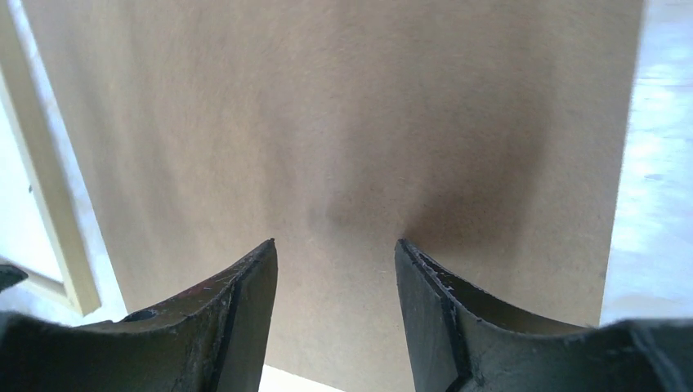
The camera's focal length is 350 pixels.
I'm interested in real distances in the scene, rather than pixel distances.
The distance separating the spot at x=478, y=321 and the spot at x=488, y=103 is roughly 0.08m.
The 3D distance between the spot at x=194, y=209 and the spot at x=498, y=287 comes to 0.16m.
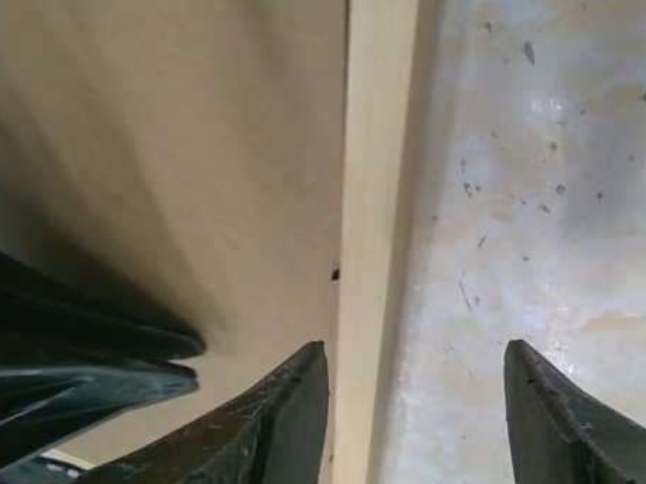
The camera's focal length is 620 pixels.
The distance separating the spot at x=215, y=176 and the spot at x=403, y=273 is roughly 0.07m.
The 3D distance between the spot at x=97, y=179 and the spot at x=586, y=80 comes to 0.16m.
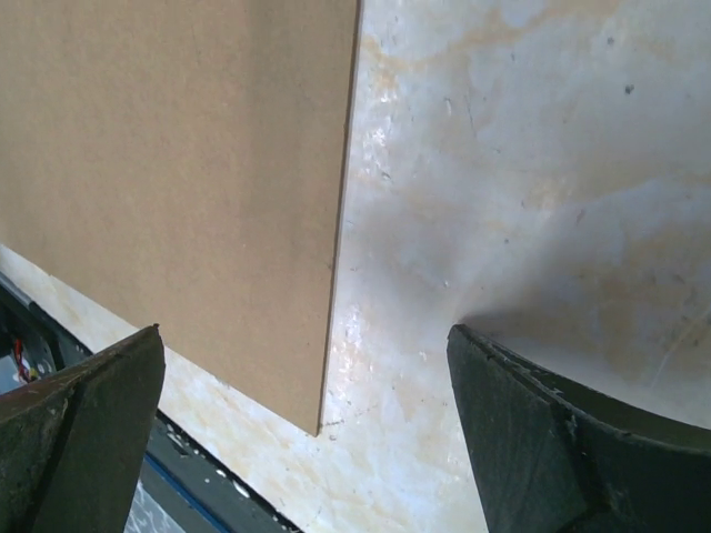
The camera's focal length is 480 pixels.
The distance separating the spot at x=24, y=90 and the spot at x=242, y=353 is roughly 0.19m.
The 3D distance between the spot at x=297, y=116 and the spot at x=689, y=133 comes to 0.10m.
